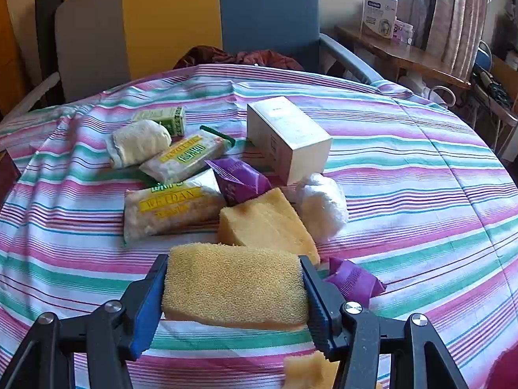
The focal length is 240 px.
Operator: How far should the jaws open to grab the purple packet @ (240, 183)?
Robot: approximately 3 centimeters
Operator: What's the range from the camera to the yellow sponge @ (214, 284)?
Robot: approximately 10 centimeters
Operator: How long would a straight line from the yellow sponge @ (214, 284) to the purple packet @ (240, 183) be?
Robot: approximately 11 centimeters
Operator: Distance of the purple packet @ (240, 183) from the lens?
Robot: approximately 20 centimeters
